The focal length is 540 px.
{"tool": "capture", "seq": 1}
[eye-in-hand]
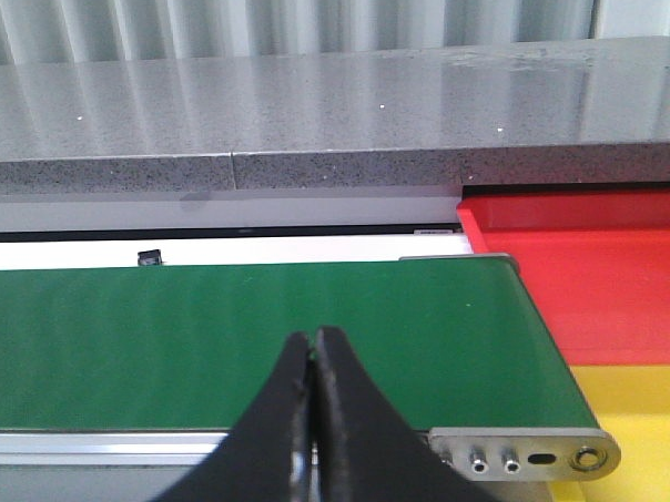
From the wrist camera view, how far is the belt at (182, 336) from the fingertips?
Approximately 21.8 centimeters.

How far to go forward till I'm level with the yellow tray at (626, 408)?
About 17.2 centimeters.

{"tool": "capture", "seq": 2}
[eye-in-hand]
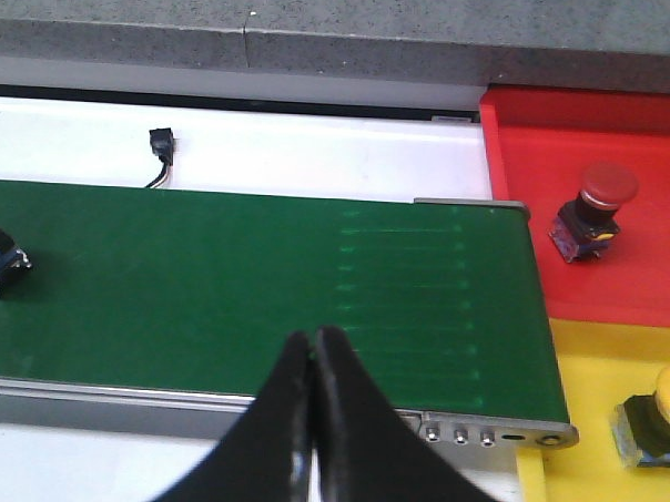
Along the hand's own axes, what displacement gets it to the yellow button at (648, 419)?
Estimate: 18.7 centimeters right, 14.4 centimeters down and 15.8 centimeters forward.

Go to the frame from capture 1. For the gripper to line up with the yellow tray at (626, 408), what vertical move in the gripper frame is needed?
Just 14.7 centimeters down.

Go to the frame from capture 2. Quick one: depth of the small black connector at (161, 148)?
The depth is 50.7 centimeters.

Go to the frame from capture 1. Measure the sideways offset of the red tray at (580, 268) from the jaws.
Approximately 22.6 centimeters right.

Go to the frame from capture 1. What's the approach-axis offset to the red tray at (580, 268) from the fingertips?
33.4 centimeters ahead.

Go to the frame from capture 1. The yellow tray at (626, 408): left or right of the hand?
Easy: right.

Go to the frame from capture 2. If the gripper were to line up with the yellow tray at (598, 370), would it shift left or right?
Right, judging by the image.

